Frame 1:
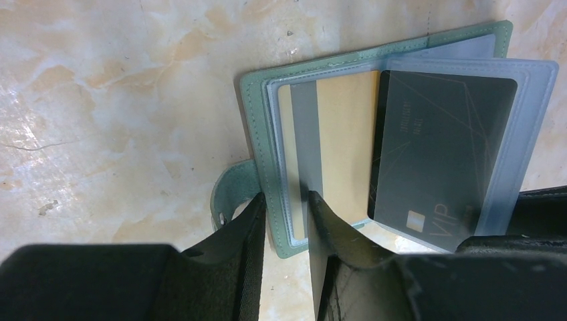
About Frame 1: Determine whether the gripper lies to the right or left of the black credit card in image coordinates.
Left.
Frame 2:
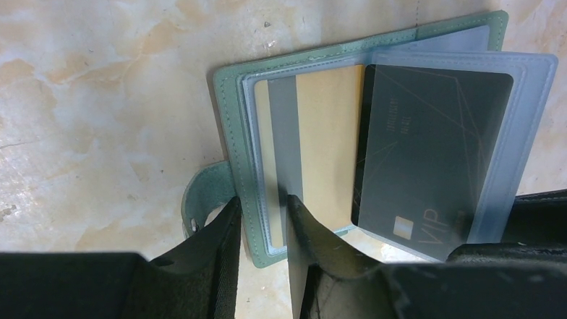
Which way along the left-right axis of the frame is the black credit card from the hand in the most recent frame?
Right.
